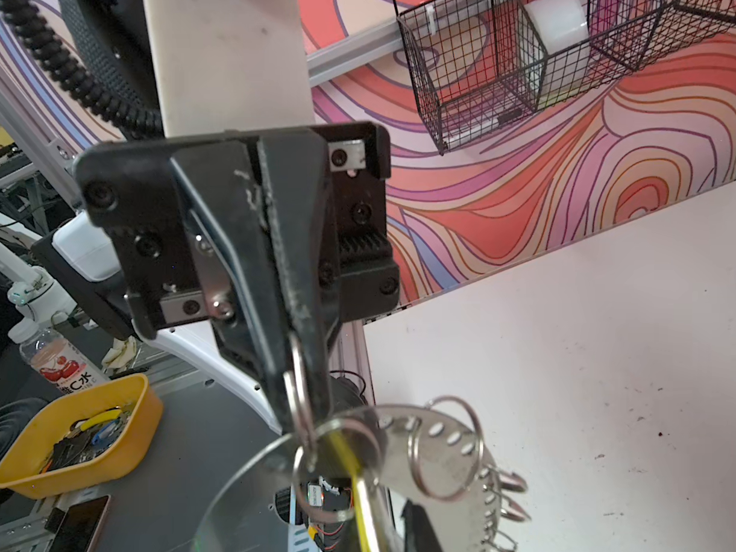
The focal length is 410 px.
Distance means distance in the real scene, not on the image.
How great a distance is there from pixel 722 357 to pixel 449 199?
41.6 centimetres

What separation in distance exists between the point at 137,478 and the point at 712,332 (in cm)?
82.2

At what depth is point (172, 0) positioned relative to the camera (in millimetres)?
115

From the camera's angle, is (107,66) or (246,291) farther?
(107,66)

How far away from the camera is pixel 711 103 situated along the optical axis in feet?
2.15

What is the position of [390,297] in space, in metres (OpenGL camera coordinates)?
(0.009, -0.009, -0.165)

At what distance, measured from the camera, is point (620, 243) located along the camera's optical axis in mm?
647

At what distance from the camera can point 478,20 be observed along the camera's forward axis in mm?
534

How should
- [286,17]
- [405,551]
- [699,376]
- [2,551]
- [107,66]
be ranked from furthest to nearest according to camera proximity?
[2,551] → [699,376] → [107,66] → [286,17] → [405,551]

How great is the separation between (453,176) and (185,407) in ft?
1.92

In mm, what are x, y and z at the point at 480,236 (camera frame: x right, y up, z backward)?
(202, 65, -732)

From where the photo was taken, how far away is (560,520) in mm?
391

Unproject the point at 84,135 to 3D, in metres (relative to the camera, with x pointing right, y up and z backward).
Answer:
(-0.384, 0.177, -0.572)

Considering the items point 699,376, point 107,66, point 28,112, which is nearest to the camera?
point 107,66

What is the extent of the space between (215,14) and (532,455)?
1.570ft

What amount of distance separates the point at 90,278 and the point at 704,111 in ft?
2.92

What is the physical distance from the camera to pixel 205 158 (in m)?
0.12

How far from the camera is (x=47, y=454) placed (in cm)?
70.8

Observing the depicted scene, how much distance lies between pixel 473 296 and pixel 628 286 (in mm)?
224

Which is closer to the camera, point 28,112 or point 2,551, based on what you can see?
point 28,112

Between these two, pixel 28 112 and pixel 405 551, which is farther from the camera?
pixel 28 112

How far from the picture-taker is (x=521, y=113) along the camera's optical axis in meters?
0.49

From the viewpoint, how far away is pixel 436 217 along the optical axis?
0.70m
